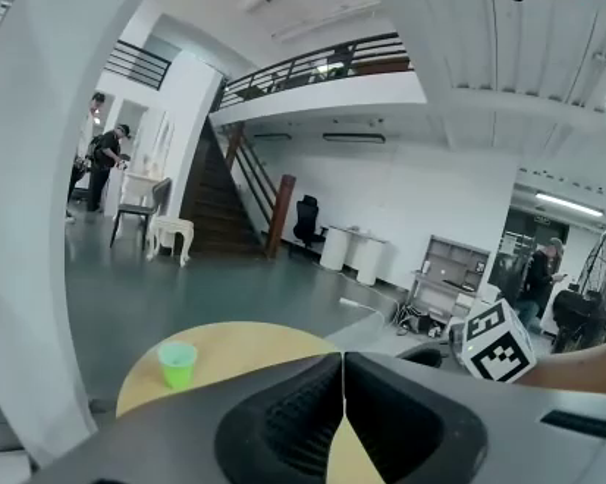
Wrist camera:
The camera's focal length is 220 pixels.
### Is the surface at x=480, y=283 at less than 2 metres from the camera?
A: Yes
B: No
B

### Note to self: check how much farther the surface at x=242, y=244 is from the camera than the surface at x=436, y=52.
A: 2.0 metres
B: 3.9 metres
A

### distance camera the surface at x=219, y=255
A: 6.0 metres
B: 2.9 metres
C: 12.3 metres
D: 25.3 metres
B

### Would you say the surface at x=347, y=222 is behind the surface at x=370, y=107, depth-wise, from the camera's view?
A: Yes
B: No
A

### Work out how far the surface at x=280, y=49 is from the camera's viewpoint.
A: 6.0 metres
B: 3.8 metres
A

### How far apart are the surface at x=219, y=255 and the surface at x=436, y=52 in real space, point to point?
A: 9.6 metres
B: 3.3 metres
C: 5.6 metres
B

